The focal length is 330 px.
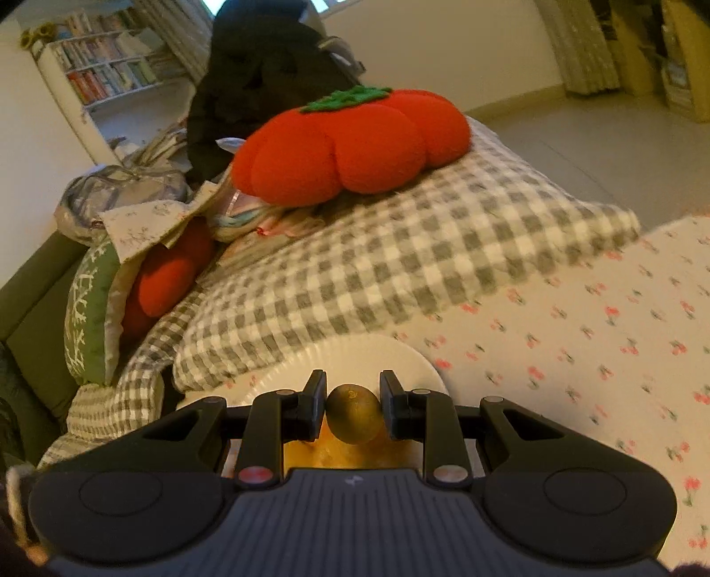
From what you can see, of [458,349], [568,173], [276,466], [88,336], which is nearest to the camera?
[276,466]

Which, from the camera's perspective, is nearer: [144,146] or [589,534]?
[589,534]

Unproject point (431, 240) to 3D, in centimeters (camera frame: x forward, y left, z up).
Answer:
(29.8, -7.3, 5.7)

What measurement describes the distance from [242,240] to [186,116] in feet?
5.676

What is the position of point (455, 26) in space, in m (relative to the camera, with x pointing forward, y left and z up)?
(1.341, -0.594, 1.588)

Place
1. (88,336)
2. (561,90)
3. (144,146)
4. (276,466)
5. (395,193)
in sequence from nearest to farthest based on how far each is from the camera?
(276,466) → (395,193) → (88,336) → (144,146) → (561,90)

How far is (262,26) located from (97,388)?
121.1 cm

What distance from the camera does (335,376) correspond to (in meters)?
0.273

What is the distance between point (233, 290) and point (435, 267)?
0.270m

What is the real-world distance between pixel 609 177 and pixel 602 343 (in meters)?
1.061

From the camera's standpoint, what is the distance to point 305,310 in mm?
342

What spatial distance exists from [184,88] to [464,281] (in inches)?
89.50

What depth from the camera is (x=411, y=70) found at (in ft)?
5.184

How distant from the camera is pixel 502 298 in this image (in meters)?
0.268

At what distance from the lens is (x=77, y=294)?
0.442 m

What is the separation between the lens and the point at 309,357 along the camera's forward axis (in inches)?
11.34

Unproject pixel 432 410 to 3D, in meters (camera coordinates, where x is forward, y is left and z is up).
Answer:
(0.086, -0.022, -0.030)

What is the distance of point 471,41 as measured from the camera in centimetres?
138.2

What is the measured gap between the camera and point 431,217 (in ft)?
1.014

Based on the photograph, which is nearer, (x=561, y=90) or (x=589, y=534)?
(x=589, y=534)

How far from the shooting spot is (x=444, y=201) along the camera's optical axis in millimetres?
317

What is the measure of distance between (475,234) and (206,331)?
1.102ft

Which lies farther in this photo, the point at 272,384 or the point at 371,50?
the point at 371,50
